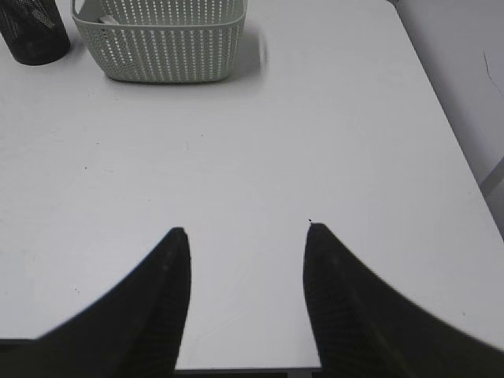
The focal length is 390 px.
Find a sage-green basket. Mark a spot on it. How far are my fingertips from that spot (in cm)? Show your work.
Where the fingertips would meet: pixel (250, 255), depth ≈ 12.1 cm
Sage-green basket: pixel (161, 40), depth ≈ 44.7 cm
Forward = object depth − fingertip depth = 44.7 − 12.1 = 32.6 cm
Right of the fingertips ≈ -10.5 cm
Down from the fingertips ≈ -17.9 cm
Distance = √(forward² + right² + down²) = √(32.6² + (-10.5)² + (-17.9)²) = 38.6 cm
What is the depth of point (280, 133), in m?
0.459
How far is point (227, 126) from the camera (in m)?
0.464
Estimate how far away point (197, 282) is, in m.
0.345
